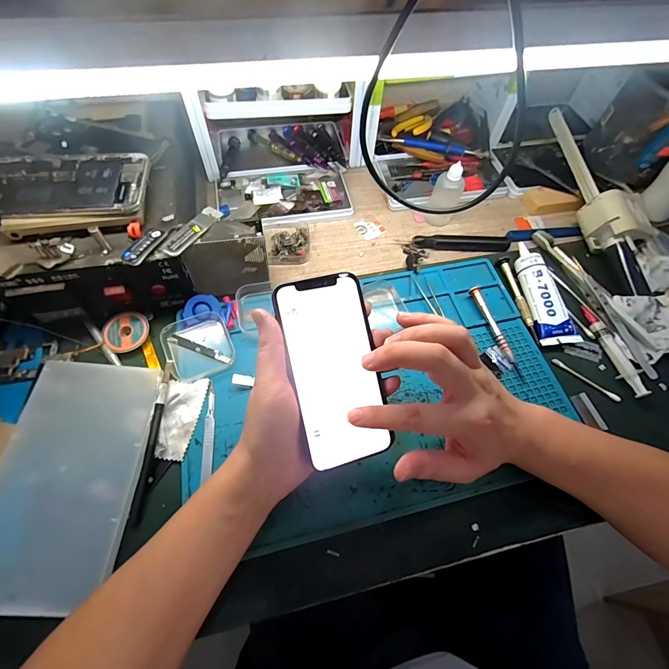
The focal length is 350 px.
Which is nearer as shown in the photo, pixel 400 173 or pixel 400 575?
pixel 400 575

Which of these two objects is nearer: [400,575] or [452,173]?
[400,575]

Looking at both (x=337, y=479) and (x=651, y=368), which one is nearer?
(x=337, y=479)

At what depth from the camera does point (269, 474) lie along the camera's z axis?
24.7cm

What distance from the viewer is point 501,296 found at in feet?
1.346

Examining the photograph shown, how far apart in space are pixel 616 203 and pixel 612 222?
0.075 ft

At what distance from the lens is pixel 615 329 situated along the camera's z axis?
0.385 m

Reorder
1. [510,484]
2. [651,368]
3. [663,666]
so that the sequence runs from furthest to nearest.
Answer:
[663,666], [651,368], [510,484]

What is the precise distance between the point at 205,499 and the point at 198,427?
3.76 inches

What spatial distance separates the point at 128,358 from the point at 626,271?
565mm

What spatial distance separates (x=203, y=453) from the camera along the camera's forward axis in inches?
12.23

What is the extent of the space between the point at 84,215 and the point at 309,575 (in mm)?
353

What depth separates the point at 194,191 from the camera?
44.7 cm

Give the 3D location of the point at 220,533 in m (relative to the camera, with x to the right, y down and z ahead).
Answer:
(-0.078, 0.135, 0.236)

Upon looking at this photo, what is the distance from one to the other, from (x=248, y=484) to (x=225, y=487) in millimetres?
16

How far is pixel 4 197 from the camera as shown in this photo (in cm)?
30.3

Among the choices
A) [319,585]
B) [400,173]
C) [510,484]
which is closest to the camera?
[319,585]

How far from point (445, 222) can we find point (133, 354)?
0.414 meters

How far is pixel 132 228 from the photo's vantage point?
315mm

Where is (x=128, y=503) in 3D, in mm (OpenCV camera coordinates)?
(-168, 139, 284)

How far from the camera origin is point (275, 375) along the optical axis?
0.809 feet

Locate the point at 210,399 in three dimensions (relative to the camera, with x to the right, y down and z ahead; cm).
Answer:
(-12.0, 6.3, 33.6)

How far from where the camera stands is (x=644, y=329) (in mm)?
386
